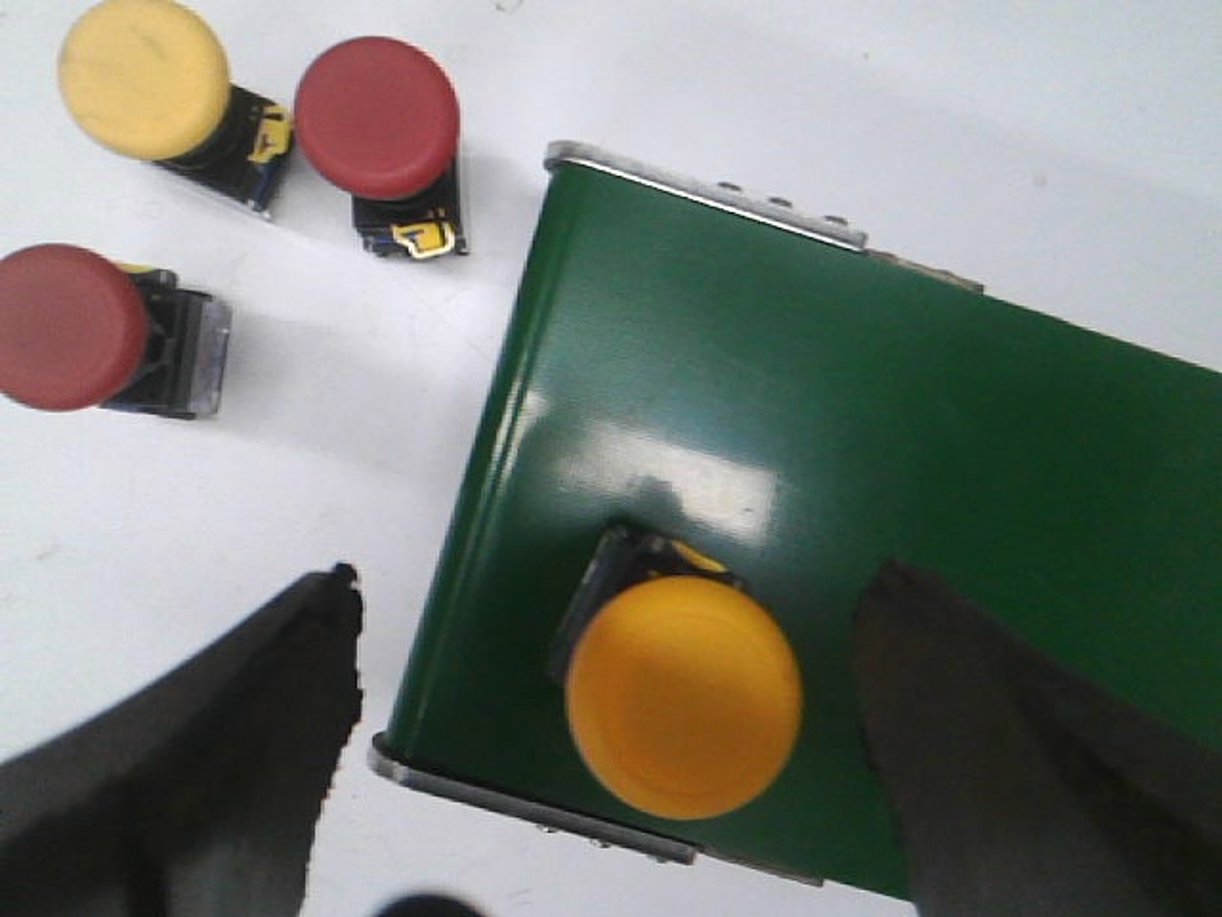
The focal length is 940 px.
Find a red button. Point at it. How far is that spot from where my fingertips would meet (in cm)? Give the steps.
Where the fingertips would meet: at (609, 687), depth ~ 11.6 cm
Red button: at (73, 319), depth ~ 21.5 cm
Forward = object depth - fingertip depth = 21.5 - 11.6 = 9.9 cm
Right of the fingertips ~ -12.1 cm
Down from the fingertips ~ -5.5 cm
Straight-line distance = sqrt(forward**2 + right**2 + down**2) = sqrt(9.9**2 + (-12.1)**2 + (-5.5)**2) = 16.6 cm
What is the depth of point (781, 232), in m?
0.233
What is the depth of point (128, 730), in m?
0.074
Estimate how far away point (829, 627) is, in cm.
23.2
